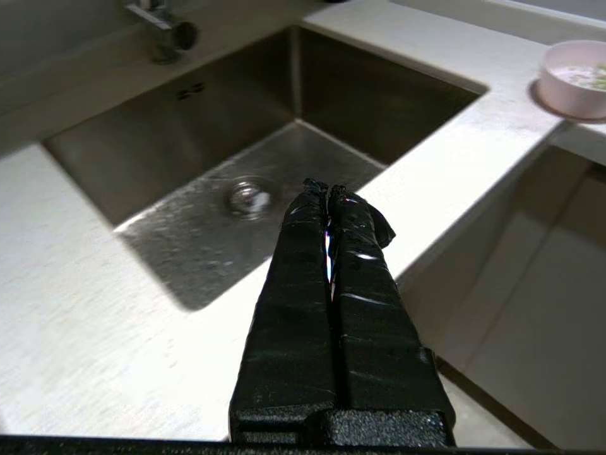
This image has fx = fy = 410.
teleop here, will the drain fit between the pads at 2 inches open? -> No.
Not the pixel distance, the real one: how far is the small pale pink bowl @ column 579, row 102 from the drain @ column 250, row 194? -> The Euclidean distance from the small pale pink bowl @ column 579, row 102 to the drain @ column 250, row 194 measures 19.8 inches.
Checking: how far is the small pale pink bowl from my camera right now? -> From where the picture was taken, the small pale pink bowl is about 18.8 inches away.
